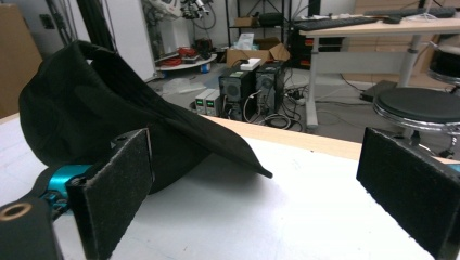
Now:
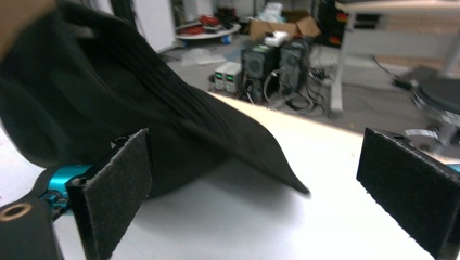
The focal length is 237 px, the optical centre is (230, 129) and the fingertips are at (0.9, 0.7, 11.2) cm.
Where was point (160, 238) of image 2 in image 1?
[153, 227]
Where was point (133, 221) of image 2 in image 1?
[133, 220]
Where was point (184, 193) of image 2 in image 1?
[173, 192]
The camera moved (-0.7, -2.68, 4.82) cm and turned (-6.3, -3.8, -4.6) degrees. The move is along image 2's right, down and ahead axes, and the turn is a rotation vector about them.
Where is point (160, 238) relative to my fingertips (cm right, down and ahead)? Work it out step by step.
Match in image 1: (153, 227)
Lens distortion: small
Corrected for the turn = (153, 227) rotated by (6.3, 3.8, 4.6) degrees = (166, 191)
Shift in y = 191 - 238 = -47 px
Pixels from centre = 191 - 129 = 62 px
Depth = (focal length * move down - pixels from centre * move ahead) / shift = (237 * (-2.68) - 62 * 4.82) / (-47) = (-635.16 - 298.84) / (-47) = -934 / (-47) = 19.9 cm
Right of the camera ~ -6.0 cm
Down from the camera ~ 9.3 cm
From the fingertips = (right, down, depth) - fingertips = (-6.0, 9.3, 19.9) - (0.9, 0.7, 11.2) = (-6.9, 8.6, 8.7) cm
Is that point where the fingertips would close? no
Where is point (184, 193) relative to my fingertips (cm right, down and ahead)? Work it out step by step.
Match in image 1: (173, 192)
Lens distortion: small
Corrected for the turn = (173, 192) rotated by (6.3, 3.8, 4.6) degrees = (187, 160)
Shift in y = 160 - 193 = -33 px
Pixels from centre = 160 - 129 = 31 px
Depth = (focal length * move down - pixels from centre * move ahead) / shift = (237 * (-2.68) - 31 * 4.82) / (-33) = (-635.16 - 149.42) / (-33) = -784.58 / (-33) = 23.8 cm
Right of the camera = (x - centre x) * depth / focal length = (184 - 230) * 23.8 / 237 = -4.6 cm
Down from the camera = (y - centre y) * depth / focal length = (193 - 129) * 23.8 / 237 = 6.4 cm
From the fingertips = (right, down, depth) - fingertips = (-4.6, 6.4, 23.8) - (0.9, 0.7, 11.2) = (-5.5, 5.7, 12.6) cm
Is that point where the fingertips would close? no
